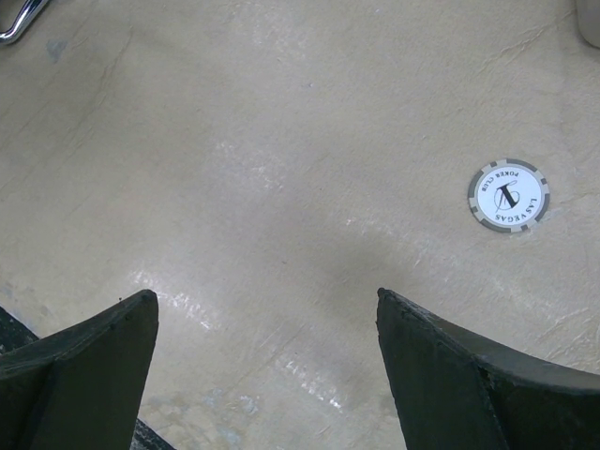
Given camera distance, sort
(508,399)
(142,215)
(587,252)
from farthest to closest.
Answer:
1. (142,215)
2. (587,252)
3. (508,399)

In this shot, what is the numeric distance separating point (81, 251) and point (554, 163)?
29.4 centimetres

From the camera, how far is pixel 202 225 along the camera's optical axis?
0.840ft

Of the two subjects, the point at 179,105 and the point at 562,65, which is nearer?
the point at 562,65

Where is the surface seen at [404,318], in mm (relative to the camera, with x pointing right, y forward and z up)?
(30, 120, -27)

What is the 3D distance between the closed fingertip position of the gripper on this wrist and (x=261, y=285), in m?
0.102

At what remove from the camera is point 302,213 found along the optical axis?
0.247 m

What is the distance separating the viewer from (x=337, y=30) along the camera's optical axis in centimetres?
25.0

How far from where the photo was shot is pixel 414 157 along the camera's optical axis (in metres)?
0.239

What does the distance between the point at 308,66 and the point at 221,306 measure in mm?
158

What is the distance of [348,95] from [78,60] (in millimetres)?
192

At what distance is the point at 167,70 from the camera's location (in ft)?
0.874

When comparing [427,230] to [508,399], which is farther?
[427,230]

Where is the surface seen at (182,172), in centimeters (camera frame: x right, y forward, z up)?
(-7.7, 26.0, 3.4)

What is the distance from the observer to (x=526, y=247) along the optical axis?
22.7 cm

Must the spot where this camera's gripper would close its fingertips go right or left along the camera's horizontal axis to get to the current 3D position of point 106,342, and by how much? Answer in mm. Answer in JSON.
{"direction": "left", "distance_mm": 35}

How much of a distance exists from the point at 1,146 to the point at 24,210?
53 mm

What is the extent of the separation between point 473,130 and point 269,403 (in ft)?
0.649

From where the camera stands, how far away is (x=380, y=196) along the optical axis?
24.0 centimetres

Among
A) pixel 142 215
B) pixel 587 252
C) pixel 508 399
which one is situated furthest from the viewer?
pixel 142 215

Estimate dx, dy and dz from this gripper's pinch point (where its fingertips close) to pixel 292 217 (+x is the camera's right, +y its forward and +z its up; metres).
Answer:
(0.008, 0.100, 0.033)

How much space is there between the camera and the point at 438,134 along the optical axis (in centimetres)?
23.7

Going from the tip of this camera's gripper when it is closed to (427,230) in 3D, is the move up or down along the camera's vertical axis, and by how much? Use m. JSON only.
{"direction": "up", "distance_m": 0.025}

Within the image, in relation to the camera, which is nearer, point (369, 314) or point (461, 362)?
point (461, 362)

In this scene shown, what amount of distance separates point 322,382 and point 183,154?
0.547 feet

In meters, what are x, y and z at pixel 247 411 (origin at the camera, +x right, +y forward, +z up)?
(-0.032, 0.244, -0.114)

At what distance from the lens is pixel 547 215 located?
0.226 m
